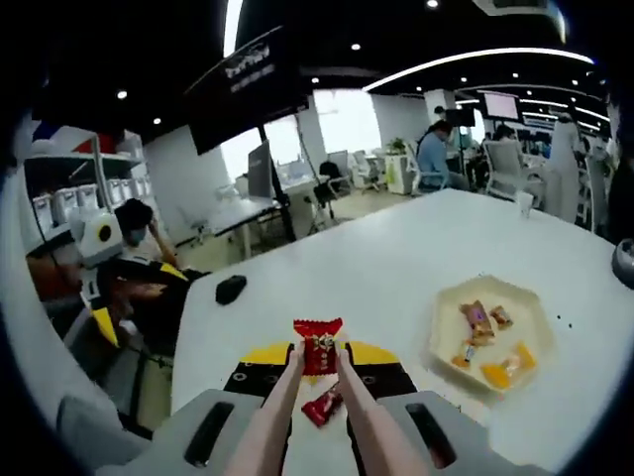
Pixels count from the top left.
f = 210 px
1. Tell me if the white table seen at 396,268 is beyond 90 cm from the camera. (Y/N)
N
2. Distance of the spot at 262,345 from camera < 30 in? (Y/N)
Y
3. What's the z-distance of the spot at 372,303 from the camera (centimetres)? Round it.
approx. 35 cm
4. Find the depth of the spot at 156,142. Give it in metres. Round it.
approx. 3.03 m
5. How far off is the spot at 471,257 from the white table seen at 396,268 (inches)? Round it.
approx. 7 in
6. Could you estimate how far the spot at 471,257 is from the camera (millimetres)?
approx. 386 mm
